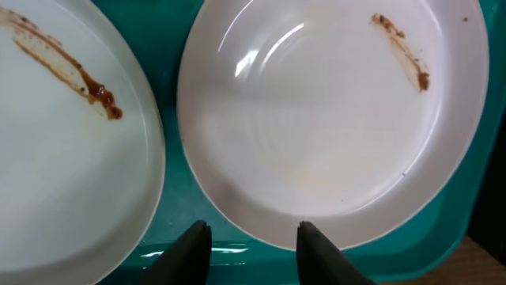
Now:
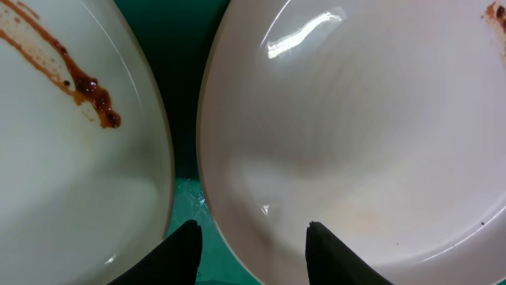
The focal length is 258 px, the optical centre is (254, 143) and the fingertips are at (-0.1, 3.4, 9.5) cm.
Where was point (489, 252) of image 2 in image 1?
[408, 193]
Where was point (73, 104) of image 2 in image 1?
[88, 104]
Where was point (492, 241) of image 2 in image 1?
[410, 185]
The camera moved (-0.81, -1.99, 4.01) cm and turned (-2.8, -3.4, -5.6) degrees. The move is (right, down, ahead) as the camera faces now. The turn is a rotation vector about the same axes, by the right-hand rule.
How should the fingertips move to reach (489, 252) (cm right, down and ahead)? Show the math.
Match in image 1: (408, 193)
Lens distortion: small
Corrected for the turn = (408, 193) rotated by (2.8, 3.4, 5.6) degrees = (423, 198)
Shift in x = 423 - 489 = -66 px
Pixels from centre = 423 - 254 = 169 px
Depth = (focal length × move right - pixels from centre × move ahead) / shift = (258 × (-0.81) - 169 × 4.01) / (-66) = (-208.98 - 677.69) / (-66) = -886.67 / (-66) = 13.4 cm
Right of the camera = (x - centre x) × depth / focal length = (489 - 254) × 13.4 / 258 = 12.2 cm
Down from the camera = (y - centre y) × depth / focal length = (252 - 143) × 13.4 / 258 = 5.7 cm
From the fingertips = (right, down, depth) - fingertips = (12.2, 5.7, 13.4) - (-0.1, 3.4, 9.5) = (12.3, 2.3, 3.9) cm
Between the fingers? no
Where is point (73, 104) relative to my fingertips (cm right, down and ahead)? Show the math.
Match in image 1: (88, 104)
Lens distortion: small
Corrected for the turn = (88, 104) rotated by (2.8, 3.4, 5.6) degrees = (112, 78)
Shift in x = 112 - 73 = 39 px
Pixels from centre = 112 - 254 = -142 px
Depth = (focal length × move right - pixels from centre × move ahead) / shift = (258 × (-0.81) - (-142) × 4.01) / 39 = (-208.98 - (-569.42)) / 39 = 360.44 / 39 = 9.2 cm
Right of the camera = (x - centre x) × depth / focal length = (73 - 254) × 9.2 / 258 = -6.5 cm
Down from the camera = (y - centre y) × depth / focal length = (104 - 143) × 9.2 / 258 = -1.4 cm
From the fingertips = (right, down, depth) - fingertips = (-6.5, -1.4, 9.2) - (-0.1, 3.4, 9.5) = (-6.4, -4.8, -0.3) cm
Between the fingers? no
